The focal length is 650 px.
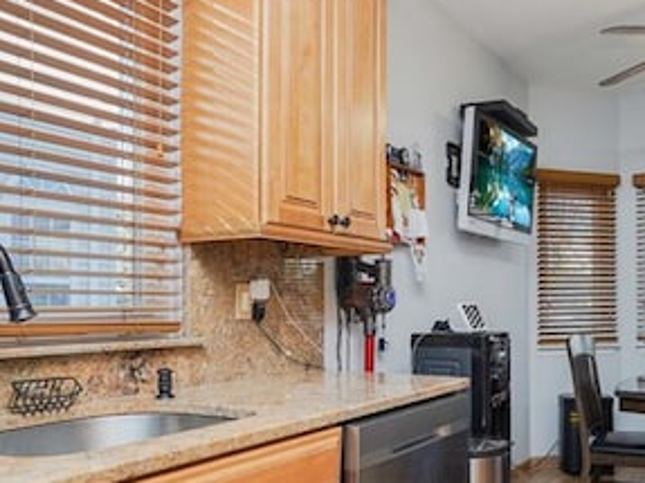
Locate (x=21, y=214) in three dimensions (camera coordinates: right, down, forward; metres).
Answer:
(-0.73, -0.06, 1.77)

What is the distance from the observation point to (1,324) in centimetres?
167

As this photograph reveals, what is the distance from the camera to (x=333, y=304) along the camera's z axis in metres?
2.66

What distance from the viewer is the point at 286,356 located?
7.81 ft

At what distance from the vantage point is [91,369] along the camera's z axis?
1.82 metres

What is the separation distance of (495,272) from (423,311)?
982 mm

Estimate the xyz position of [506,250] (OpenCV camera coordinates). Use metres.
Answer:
(1.24, 0.06, 4.18)

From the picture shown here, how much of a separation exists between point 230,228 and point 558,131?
11.3 feet

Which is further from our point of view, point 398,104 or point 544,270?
point 544,270

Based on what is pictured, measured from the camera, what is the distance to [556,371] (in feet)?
14.5

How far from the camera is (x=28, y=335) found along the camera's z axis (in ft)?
5.64

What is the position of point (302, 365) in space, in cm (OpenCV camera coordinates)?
(-6, 47, 243)

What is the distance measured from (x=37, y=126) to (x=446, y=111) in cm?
229

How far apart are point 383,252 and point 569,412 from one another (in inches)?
95.2

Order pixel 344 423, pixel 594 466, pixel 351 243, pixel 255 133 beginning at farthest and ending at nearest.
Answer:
pixel 594 466 → pixel 351 243 → pixel 255 133 → pixel 344 423

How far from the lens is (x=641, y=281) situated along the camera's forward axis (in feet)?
14.9

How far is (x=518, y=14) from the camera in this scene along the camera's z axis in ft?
11.7

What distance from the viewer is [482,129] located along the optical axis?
3523mm

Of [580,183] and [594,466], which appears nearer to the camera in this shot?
[594,466]

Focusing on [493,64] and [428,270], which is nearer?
[428,270]

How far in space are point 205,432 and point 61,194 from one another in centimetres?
87

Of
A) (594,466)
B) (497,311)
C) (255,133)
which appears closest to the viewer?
(255,133)

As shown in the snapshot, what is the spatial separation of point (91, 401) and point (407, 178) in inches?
71.7
